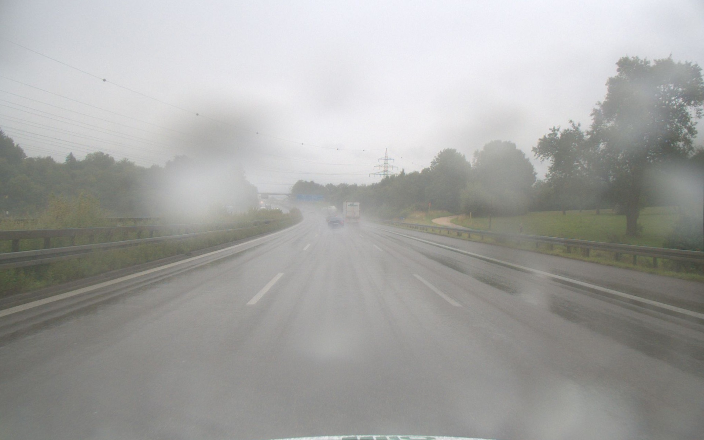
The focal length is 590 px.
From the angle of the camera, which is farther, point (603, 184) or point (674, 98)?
point (603, 184)

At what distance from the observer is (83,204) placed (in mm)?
21059

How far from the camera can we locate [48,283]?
1226 centimetres

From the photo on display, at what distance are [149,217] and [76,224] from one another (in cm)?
1050

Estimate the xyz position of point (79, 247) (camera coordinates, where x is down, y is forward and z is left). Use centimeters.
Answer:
(75, 1495, 704)

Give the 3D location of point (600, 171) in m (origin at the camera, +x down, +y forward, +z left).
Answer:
(-4.42, 61.13, -25.05)

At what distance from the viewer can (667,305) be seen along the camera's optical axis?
1100 centimetres

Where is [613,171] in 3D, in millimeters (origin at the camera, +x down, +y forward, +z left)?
(-4417, 60764, -26244)

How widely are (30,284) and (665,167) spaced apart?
177 ft

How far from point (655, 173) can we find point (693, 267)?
39623 millimetres

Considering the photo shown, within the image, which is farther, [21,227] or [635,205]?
[635,205]

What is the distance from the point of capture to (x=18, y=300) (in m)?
10.9

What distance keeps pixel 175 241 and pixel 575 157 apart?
4903cm

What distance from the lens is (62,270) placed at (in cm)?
1322

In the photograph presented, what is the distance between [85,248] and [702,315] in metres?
13.6

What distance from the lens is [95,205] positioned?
824 inches

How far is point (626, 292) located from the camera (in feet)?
42.6

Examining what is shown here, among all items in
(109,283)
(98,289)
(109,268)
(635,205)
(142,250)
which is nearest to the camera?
(98,289)

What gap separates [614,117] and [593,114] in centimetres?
198

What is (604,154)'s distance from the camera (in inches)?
2419

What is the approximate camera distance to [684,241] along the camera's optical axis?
2123cm

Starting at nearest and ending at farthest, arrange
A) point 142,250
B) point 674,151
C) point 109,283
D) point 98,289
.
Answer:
point 98,289, point 109,283, point 142,250, point 674,151

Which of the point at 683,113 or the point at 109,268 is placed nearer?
the point at 109,268
